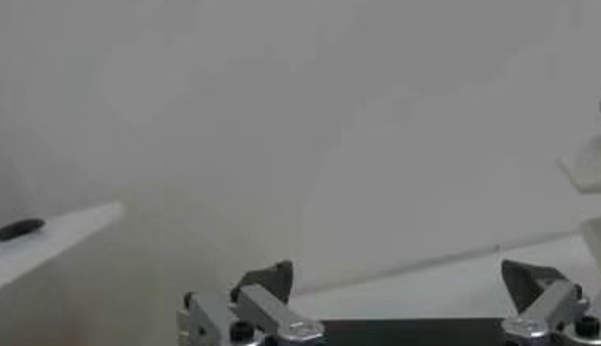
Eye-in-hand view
Input: Looking at this photo, what's the depth of point (554,145), in inches? Leave out the unit.
Output: 25.0
Input: Can you tell how far point (130,24) is from the camera, in inches? Leave out the unit.
Output: 27.8
Input: How far is point (278,72) away from point (411,157), in inches? Leave out the unit.
Output: 8.2
Input: Could you estimate how far point (211,42) is from the camera, in inches? Leave out the unit.
Output: 27.2
Input: Report the depth value at point (191,100). In inches, please. Leave out the unit.
Output: 28.3
Input: I'd like the distance from the camera to point (411,157). In inches, please. Leave out the unit.
Output: 26.7
Input: What is the depth value of point (278,72), in inches? Leave out the unit.
Output: 27.0
